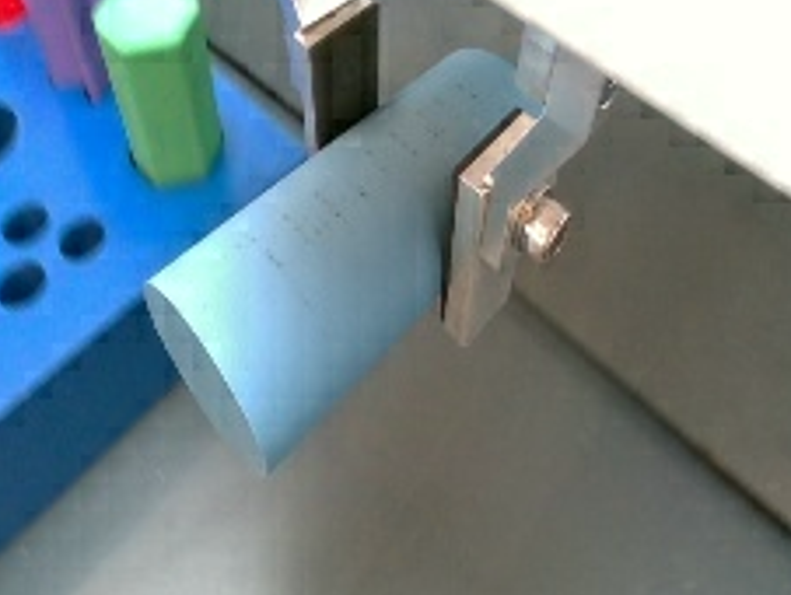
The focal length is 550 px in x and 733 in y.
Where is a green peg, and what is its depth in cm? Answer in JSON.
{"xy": [162, 71], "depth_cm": 21.2}
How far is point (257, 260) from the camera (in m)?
0.105
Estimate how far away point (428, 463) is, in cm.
24.1
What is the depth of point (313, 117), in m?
0.133
